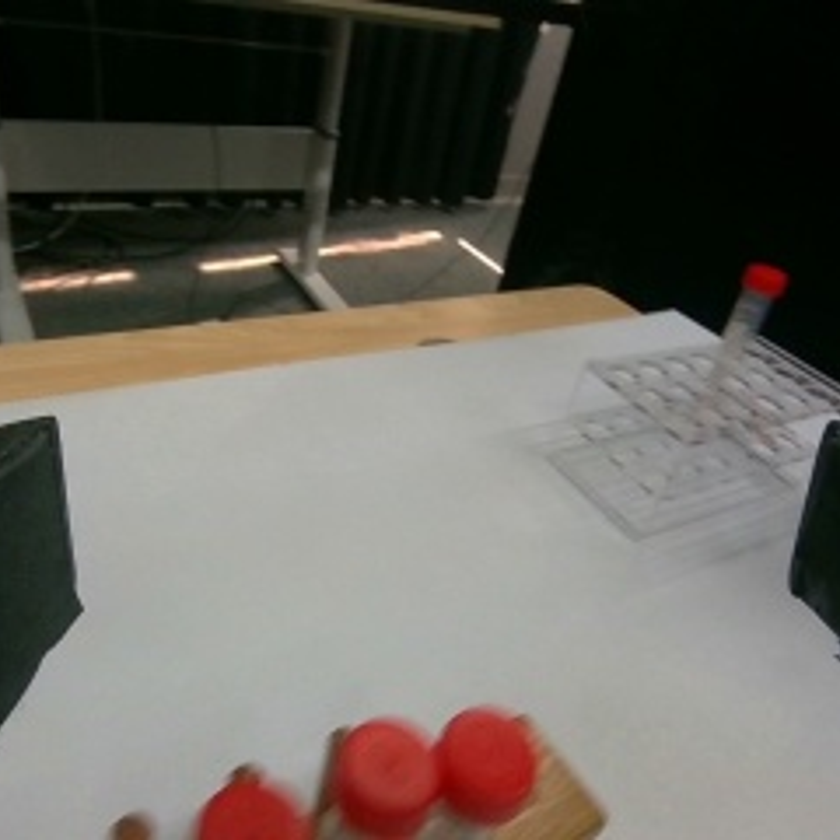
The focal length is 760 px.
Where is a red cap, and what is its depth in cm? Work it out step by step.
Location: (488, 757)
Opposite edges: (439, 743), (530, 789)
Size in pixels = √((530 − 439)² + (789 − 743)²) = 102 px
Real size ≈ 2.0 cm
Depth = focal length × real size / size in pixels = 760 × 2.0 / 102 = 14.9 cm
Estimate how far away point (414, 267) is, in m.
2.266
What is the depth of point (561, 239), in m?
1.631
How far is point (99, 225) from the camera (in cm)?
210.8
